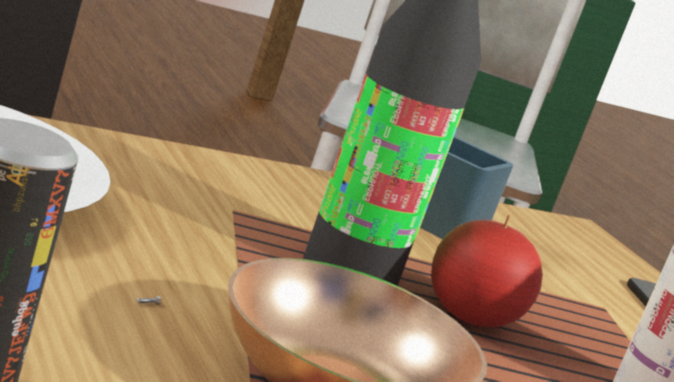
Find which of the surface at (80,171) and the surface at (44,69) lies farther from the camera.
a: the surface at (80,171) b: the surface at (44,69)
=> b
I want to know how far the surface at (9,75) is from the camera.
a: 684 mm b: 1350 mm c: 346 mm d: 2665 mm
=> d
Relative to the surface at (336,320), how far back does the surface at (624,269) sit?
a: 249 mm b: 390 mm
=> b
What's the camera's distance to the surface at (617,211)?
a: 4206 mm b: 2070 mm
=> a
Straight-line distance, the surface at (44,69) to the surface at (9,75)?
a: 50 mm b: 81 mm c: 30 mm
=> b
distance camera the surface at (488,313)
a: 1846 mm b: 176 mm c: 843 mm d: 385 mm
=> c
